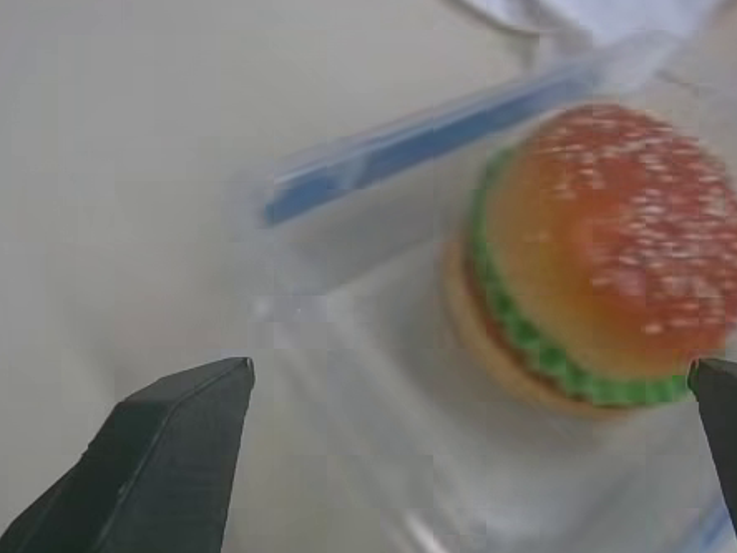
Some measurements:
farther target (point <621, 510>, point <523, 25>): Point <523, 25>.
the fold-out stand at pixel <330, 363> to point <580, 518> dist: Not in the image.
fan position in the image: Not visible.
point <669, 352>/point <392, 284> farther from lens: Point <392, 284>.
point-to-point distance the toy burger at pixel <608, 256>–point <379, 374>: 2.9 inches.
